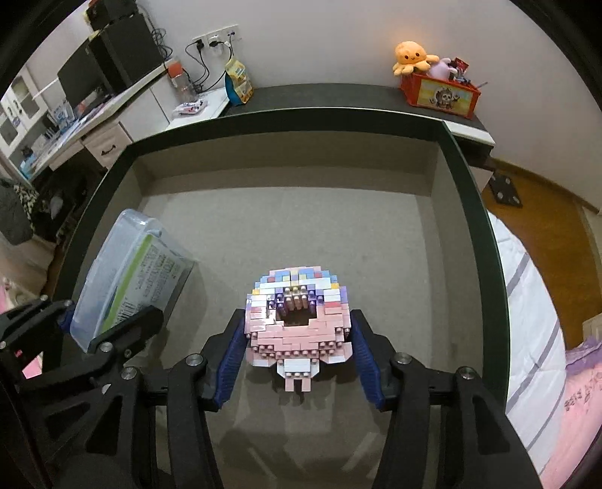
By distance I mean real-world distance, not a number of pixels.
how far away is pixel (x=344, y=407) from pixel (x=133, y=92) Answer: approximately 110.3 centimeters
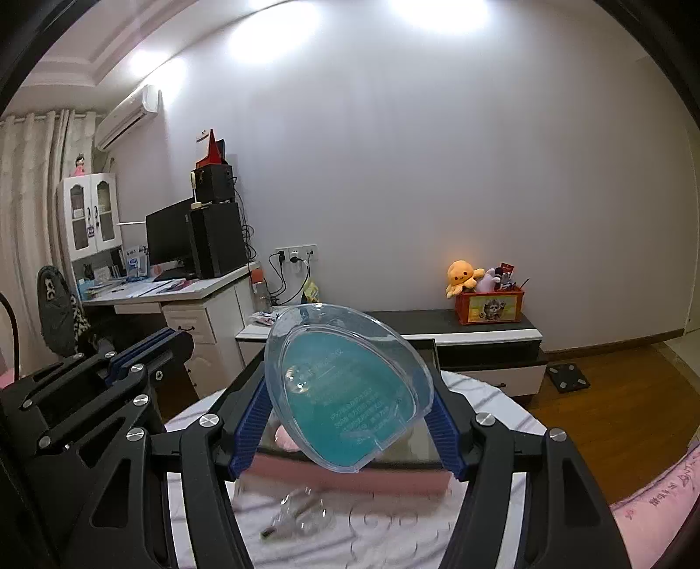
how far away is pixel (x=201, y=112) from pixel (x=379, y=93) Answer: approximately 112.2 centimeters
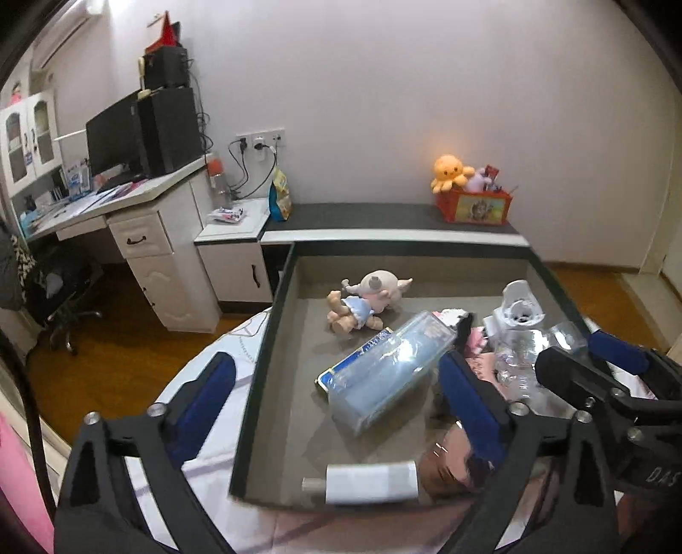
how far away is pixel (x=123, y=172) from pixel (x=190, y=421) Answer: approximately 160.9 centimeters
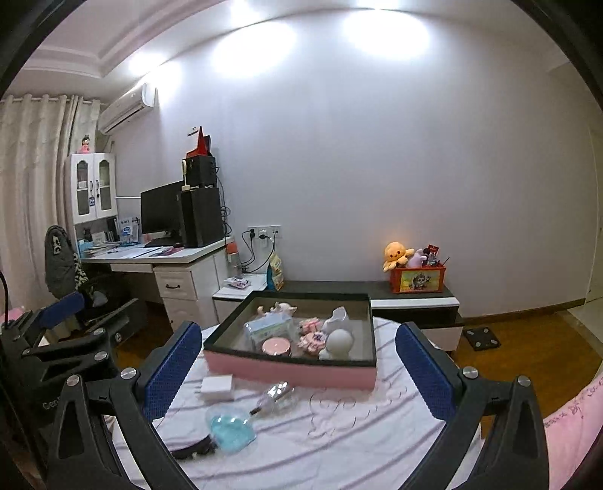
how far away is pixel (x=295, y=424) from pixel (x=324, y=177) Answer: approximately 134.0 centimeters
